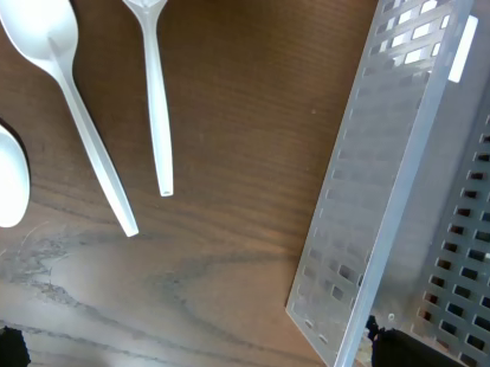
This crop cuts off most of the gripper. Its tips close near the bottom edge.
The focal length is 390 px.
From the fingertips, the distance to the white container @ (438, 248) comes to 10.5 inches.
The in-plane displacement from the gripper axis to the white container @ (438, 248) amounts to 7.3 inches right and 3.1 inches down.
